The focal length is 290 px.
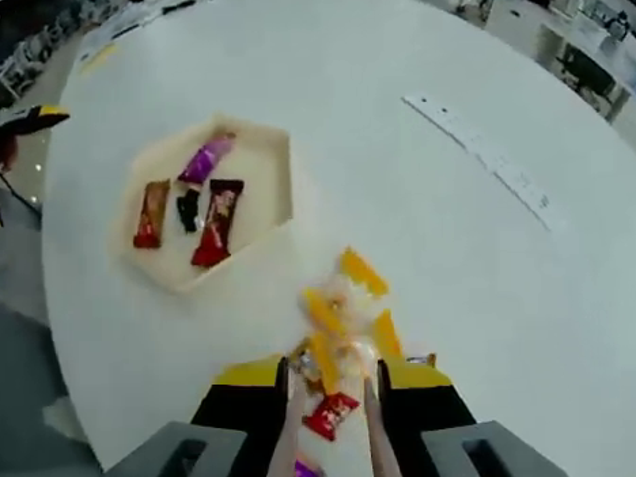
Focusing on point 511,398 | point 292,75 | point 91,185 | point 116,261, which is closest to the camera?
point 511,398

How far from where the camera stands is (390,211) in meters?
0.290

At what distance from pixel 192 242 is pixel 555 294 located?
39.3 cm

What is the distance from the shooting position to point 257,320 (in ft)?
0.783

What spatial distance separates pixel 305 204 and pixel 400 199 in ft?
0.332

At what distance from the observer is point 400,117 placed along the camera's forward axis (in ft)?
1.200

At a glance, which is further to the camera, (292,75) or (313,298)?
(292,75)

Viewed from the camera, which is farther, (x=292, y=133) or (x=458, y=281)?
(x=292, y=133)

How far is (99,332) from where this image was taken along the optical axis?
0.743 ft

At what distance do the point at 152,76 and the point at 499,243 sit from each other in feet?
2.182

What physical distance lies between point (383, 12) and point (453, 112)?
0.505m

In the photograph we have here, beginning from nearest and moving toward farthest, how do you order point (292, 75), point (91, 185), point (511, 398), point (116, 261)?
point (511, 398) < point (116, 261) < point (91, 185) < point (292, 75)

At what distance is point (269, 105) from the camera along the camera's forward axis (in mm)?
379

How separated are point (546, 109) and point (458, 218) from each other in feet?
1.389

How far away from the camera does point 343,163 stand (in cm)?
32.2

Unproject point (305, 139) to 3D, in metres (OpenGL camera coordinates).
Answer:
(-0.017, 0.123, -0.342)

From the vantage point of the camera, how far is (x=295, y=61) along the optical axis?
0.445 m

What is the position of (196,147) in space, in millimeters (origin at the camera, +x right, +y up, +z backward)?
(-154, 113, -327)

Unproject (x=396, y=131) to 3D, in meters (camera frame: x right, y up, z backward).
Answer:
(0.101, 0.141, -0.350)

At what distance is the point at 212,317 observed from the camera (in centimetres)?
24.0

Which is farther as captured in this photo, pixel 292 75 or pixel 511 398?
pixel 292 75

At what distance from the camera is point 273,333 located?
233mm

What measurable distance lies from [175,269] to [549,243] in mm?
418
